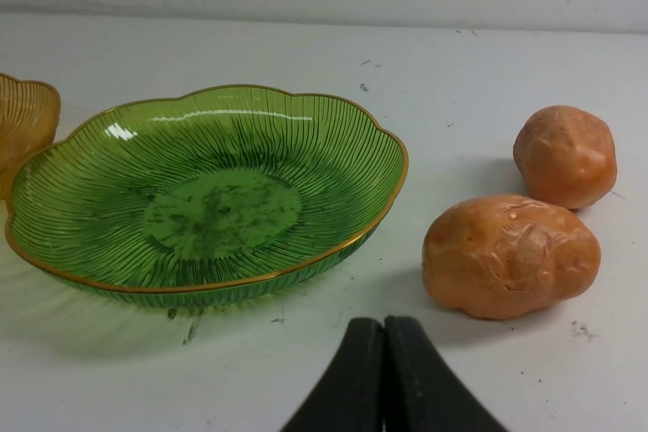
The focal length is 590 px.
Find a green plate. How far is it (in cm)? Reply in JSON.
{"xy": [211, 192], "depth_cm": 42.9}
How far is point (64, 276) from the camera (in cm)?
30.1
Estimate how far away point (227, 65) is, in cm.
64.5
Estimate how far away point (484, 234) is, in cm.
29.5
